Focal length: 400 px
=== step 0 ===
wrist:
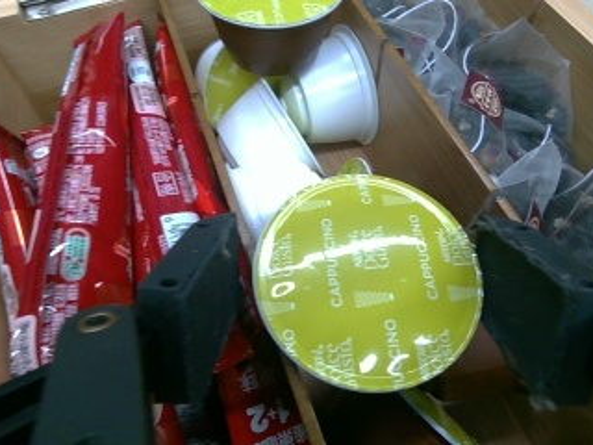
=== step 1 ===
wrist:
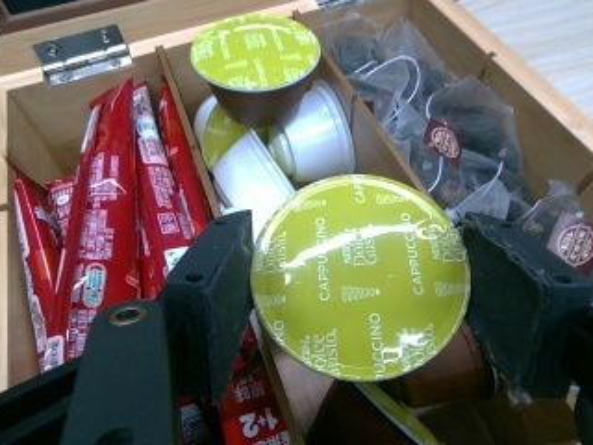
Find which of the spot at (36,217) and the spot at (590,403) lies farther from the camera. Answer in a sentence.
The spot at (36,217) sits farther back.
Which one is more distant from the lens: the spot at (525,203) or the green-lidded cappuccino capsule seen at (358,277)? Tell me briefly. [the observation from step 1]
Looks like the spot at (525,203).
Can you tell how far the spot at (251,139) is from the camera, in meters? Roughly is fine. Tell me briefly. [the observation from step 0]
Estimated at 0.16 meters.
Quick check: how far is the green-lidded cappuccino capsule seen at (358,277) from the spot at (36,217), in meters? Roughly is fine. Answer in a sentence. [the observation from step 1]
I'd say 0.12 meters.
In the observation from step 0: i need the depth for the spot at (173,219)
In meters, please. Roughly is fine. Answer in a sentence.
It's roughly 0.12 meters from the lens.
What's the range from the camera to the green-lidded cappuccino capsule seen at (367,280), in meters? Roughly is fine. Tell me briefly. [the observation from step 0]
Approximately 0.08 meters.
